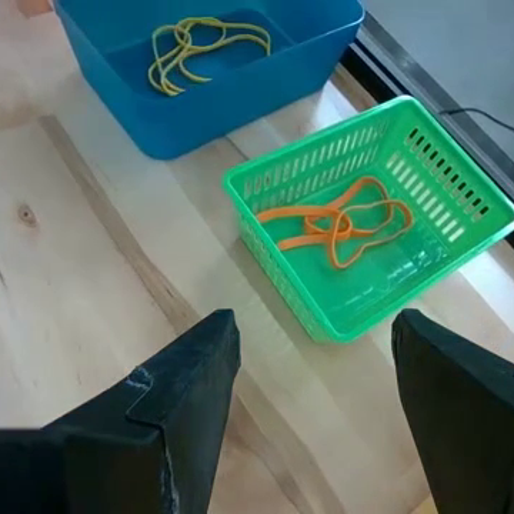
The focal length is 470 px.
[request] Compute the x-y correction (tool frame, no approach) needed to point the gripper at the green basket at x=390, y=144.
[reply] Right: 0.069 meters, then up: 0.011 meters
[request] If the gripper moves 0.11 meters in the direction it points, is it still short of the blue plastic basket at x=172, y=123, or not? (yes/no)
[reply] Yes
[request] What direction, left or right, puts the gripper in line with the blue plastic basket at x=172, y=123?
[reply] Left
